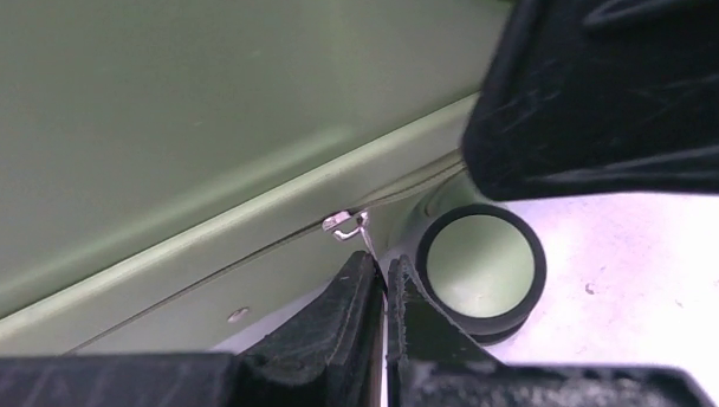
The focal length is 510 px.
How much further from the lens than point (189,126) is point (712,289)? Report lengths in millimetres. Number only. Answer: 147
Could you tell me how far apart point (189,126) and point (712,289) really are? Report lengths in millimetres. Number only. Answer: 269
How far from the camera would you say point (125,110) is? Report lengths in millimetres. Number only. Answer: 97
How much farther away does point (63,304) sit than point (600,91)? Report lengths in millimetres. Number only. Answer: 57
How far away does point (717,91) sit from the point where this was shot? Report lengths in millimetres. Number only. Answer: 58
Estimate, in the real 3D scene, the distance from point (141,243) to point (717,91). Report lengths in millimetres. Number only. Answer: 117
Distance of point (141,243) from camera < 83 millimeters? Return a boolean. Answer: false
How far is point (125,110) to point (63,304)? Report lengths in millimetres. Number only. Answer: 55
